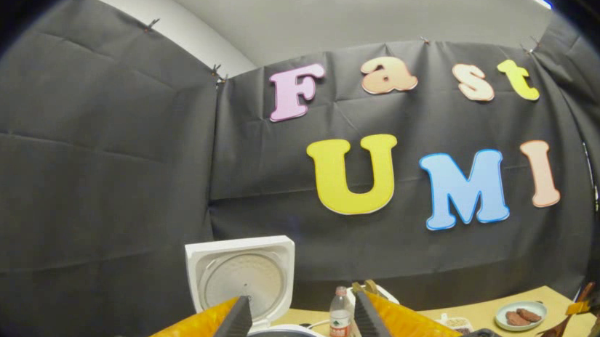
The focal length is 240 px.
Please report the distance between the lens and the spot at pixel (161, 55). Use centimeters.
88.8 cm
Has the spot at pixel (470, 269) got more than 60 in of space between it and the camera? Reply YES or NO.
NO
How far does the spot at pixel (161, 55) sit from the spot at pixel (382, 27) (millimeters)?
2244 mm
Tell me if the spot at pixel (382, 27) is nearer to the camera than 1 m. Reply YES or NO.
NO
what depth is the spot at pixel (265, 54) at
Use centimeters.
290.9 cm
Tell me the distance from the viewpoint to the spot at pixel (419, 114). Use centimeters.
86.8 cm
